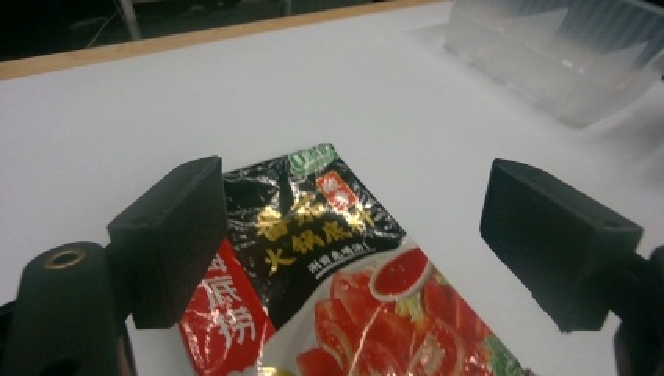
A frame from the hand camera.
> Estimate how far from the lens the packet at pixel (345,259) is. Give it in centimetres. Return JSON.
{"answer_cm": 19.5}
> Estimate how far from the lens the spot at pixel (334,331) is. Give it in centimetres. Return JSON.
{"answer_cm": 16.3}
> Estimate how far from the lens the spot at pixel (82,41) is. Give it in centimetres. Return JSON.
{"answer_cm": 155.1}
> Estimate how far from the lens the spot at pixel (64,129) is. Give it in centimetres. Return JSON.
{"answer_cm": 27.8}
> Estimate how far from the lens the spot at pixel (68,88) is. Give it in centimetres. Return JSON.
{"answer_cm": 31.4}
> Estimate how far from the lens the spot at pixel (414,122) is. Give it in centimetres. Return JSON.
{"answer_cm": 34.1}
